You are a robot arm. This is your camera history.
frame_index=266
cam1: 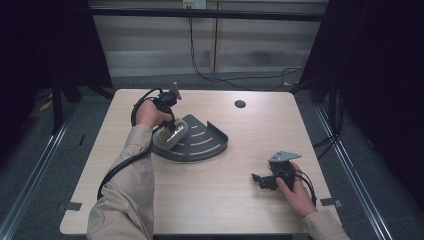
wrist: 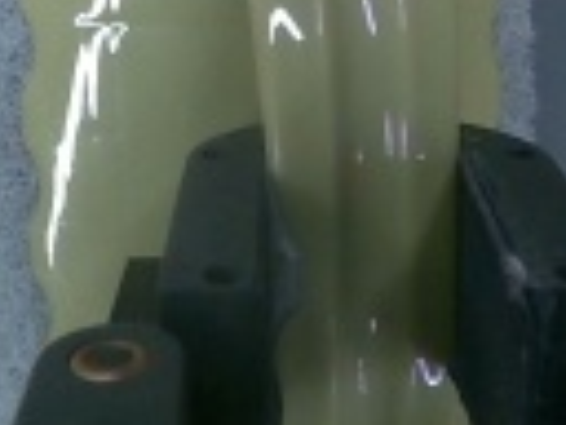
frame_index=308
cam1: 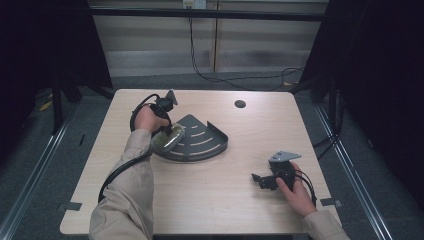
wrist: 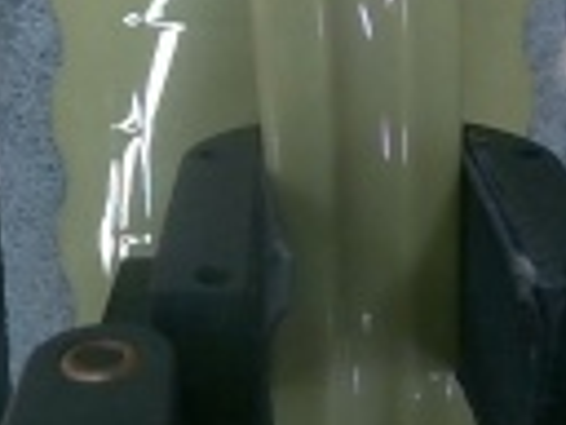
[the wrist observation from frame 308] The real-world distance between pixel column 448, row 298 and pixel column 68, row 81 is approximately 0.049m.
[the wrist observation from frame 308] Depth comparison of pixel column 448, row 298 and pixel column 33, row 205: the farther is pixel column 33, row 205.
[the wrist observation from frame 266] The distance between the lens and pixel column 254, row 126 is 0.108m.
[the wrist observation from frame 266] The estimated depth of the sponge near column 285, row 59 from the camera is 0.094m.
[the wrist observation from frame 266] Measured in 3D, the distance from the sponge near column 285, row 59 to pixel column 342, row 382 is 0.034m.
